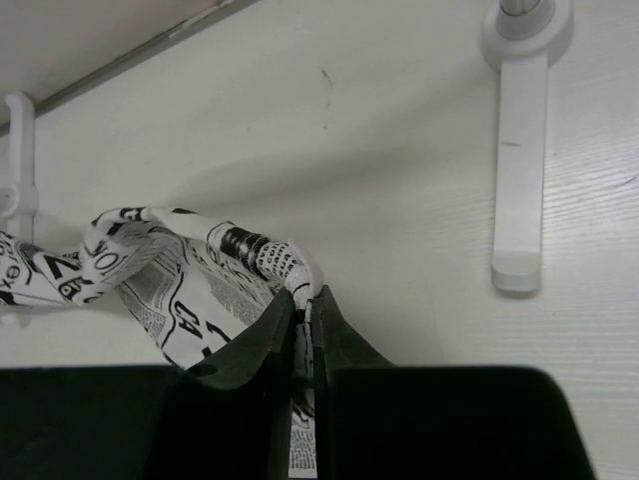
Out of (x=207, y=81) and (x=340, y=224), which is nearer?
(x=340, y=224)

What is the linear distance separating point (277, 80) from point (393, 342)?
0.919 ft

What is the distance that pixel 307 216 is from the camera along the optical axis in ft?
1.184

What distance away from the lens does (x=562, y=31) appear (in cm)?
25.9

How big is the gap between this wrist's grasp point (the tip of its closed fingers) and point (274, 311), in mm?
36

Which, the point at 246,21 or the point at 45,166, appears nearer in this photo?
the point at 246,21

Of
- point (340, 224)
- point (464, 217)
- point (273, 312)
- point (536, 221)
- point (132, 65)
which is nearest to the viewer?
point (273, 312)

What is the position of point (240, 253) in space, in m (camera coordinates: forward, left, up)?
(0.170, 0.035, -0.005)

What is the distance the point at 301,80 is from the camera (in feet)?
1.268

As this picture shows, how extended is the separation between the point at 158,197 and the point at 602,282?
0.439m

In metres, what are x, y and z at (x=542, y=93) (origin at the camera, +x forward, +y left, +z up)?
(0.262, -0.148, 0.100)

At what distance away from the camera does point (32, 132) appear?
0.633 m

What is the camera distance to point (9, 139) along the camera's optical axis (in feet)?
2.229

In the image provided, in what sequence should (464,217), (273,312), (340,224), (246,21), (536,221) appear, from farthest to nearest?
(246,21) > (340,224) > (464,217) > (536,221) > (273,312)

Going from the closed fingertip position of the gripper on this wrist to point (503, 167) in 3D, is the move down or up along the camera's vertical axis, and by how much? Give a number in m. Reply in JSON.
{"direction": "up", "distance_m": 0.070}

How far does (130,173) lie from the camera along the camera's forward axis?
19.67 inches

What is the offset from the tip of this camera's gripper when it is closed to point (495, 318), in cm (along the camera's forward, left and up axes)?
(12.5, -12.7, -3.3)

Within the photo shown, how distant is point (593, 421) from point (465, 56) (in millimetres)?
272

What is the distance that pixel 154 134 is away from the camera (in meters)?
0.486

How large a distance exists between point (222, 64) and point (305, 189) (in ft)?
0.650

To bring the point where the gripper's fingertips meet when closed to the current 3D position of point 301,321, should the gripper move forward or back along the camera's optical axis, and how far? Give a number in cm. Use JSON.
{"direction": "back", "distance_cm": 3.9}

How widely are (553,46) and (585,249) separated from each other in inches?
5.43

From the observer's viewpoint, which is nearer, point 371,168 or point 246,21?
point 371,168

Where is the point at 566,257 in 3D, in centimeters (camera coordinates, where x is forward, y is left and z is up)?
(25.8, -16.2, -1.0)

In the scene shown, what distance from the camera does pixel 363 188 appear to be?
337mm

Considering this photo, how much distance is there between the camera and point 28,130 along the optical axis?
24.78 inches
